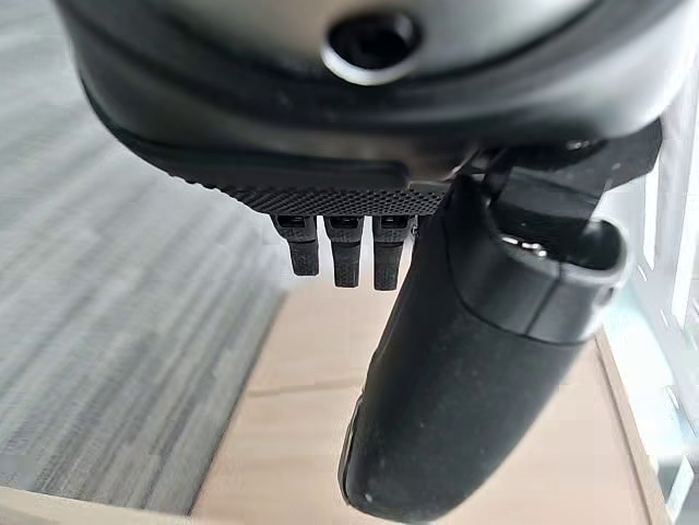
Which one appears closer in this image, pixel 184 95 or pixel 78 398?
pixel 184 95

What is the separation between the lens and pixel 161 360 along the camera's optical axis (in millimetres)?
734

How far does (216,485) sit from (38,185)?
0.67 m

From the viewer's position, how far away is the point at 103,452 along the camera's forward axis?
0.60 metres

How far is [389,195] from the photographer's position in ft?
0.28

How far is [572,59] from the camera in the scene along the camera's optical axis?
1.79 inches

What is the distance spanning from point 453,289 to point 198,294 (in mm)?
903

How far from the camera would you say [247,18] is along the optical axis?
4.4 cm

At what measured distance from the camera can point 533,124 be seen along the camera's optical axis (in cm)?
5.2

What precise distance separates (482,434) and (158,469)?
0.84m

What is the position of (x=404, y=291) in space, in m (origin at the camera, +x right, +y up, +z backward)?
(0.008, -0.003, -0.067)

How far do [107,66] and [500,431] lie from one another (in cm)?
9.2

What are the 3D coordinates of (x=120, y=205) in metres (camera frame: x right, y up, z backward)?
(-0.542, 0.153, -0.737)

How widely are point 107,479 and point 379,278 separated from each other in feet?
2.41

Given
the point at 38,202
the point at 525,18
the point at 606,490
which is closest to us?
the point at 525,18

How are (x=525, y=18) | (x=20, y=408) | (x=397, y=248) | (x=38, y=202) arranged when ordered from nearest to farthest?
(x=525, y=18)
(x=397, y=248)
(x=20, y=408)
(x=38, y=202)

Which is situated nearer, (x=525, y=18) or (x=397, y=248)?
(x=525, y=18)

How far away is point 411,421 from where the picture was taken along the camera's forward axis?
2.61 inches

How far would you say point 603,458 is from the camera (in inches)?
15.57

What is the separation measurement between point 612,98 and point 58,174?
892 mm

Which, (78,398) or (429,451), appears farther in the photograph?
(78,398)

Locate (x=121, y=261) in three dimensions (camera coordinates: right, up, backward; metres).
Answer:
(-0.522, 0.027, -0.713)

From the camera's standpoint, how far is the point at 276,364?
0.81 m
